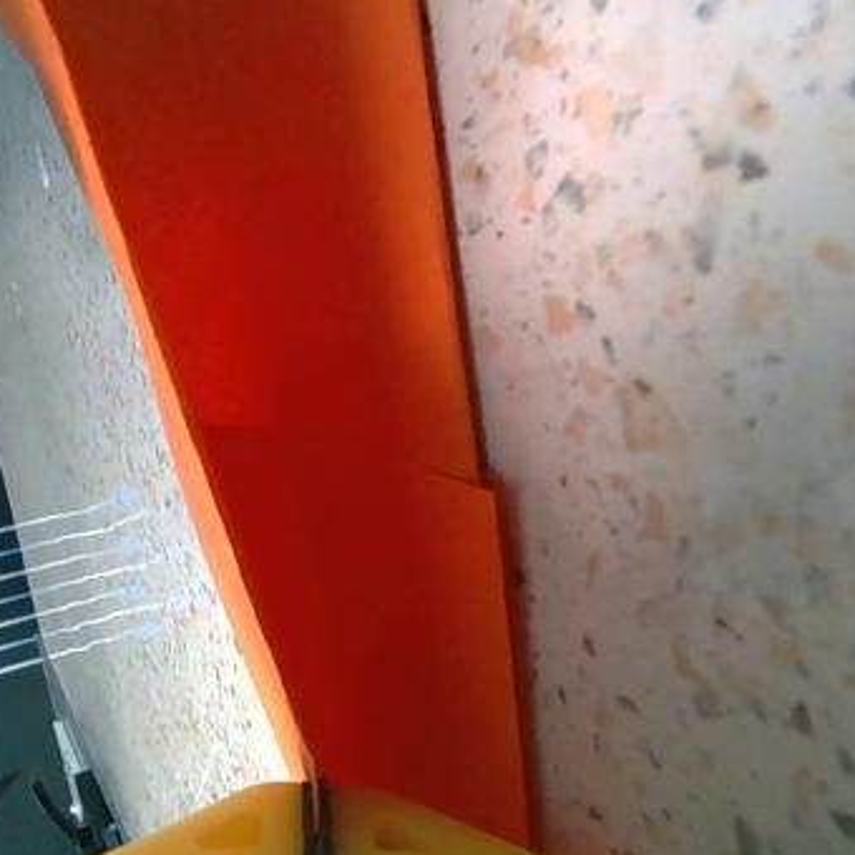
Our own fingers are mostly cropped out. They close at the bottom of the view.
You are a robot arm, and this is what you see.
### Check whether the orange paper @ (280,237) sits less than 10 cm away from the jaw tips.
Yes.

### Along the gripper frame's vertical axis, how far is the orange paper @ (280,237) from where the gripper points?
Up: 5.5 cm.

